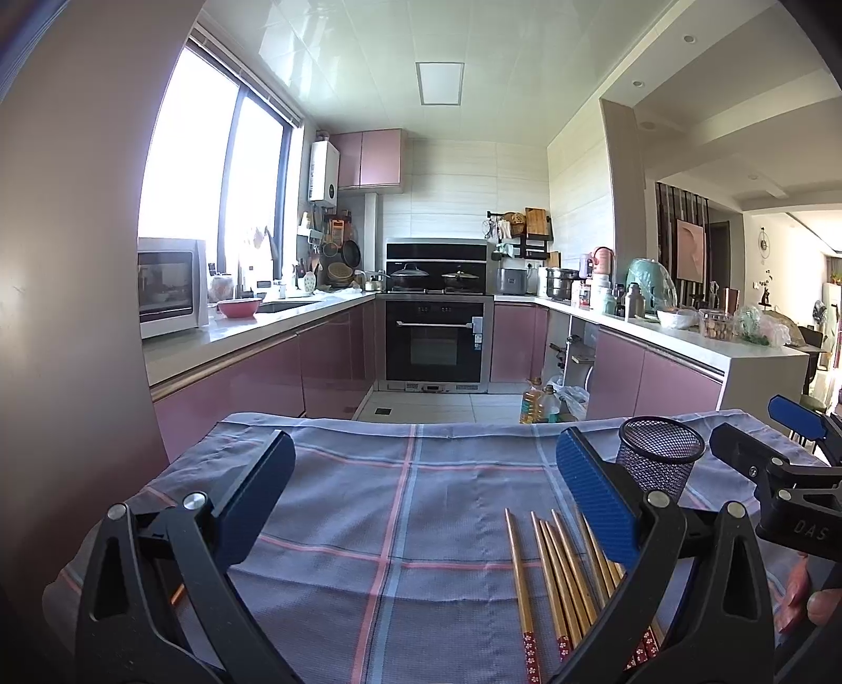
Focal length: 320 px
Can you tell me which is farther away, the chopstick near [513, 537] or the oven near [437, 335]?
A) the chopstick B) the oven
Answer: B
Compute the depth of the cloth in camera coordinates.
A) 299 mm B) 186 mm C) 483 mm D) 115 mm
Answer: B
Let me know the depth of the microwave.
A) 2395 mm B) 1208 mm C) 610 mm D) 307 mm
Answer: C
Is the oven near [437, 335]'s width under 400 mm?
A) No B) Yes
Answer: A
